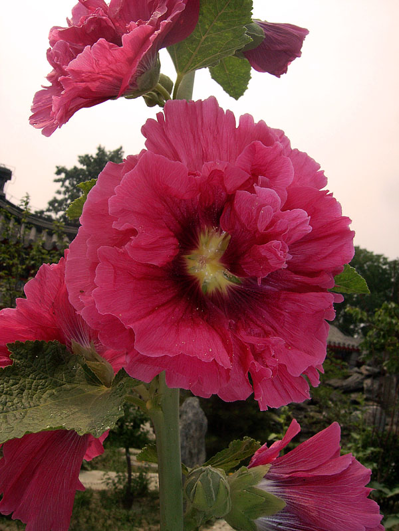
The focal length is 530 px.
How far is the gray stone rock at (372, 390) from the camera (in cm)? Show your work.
Opposite edges: (372, 377), (372, 400)
Real span ≈ 28.8 cm
Span in pixels = 400 - 377 = 23 px
Depth = focal length × real span / span in pixels = 530 × 28.8 / 23 = 663.7 cm
